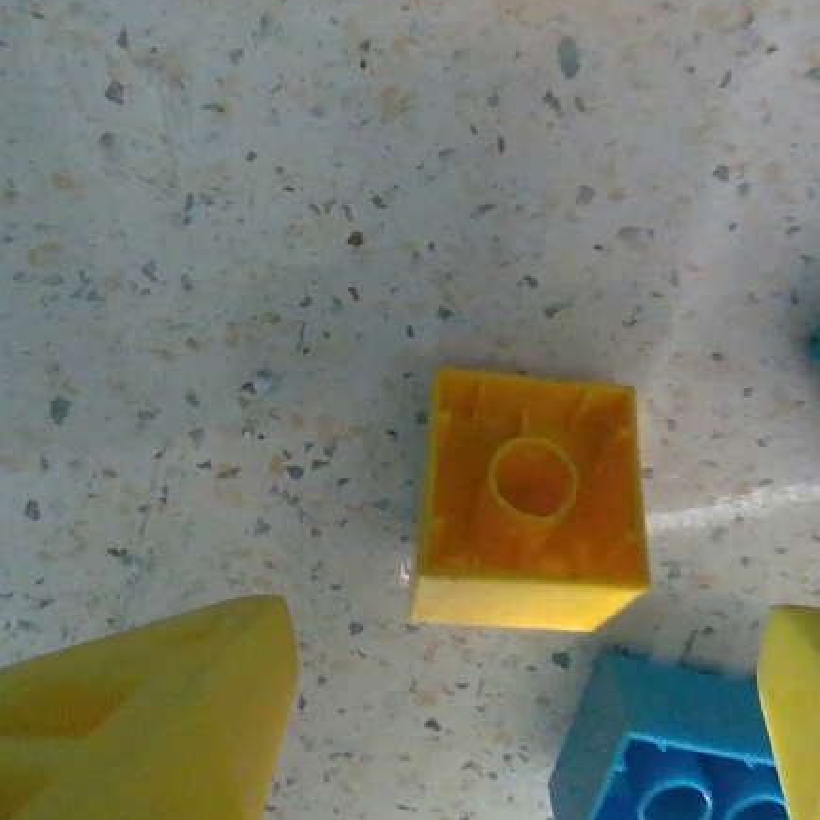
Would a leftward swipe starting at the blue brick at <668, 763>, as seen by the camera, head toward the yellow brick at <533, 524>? Yes
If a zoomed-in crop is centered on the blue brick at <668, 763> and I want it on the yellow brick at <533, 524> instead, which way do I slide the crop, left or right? Left
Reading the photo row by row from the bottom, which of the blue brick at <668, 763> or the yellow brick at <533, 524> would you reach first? The blue brick
